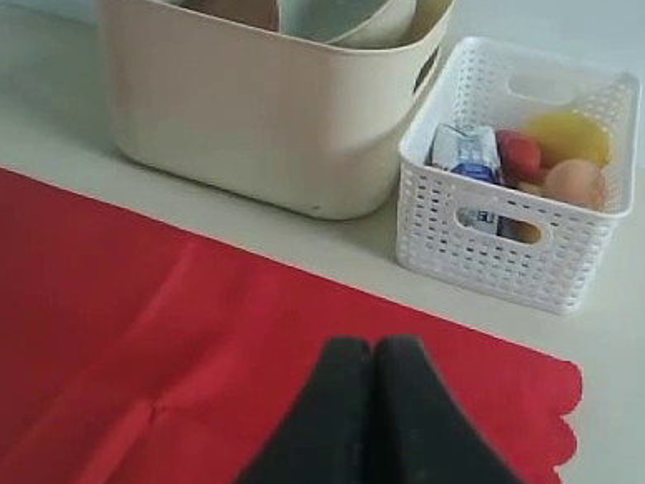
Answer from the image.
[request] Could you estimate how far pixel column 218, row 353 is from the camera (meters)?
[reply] approx. 0.480 meters
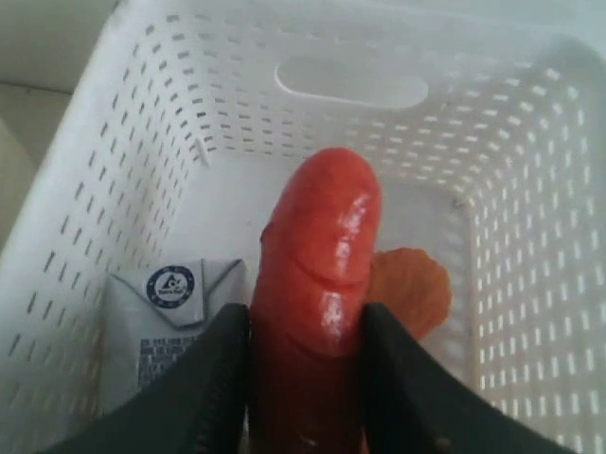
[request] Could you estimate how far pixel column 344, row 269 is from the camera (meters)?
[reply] approx. 0.099 meters
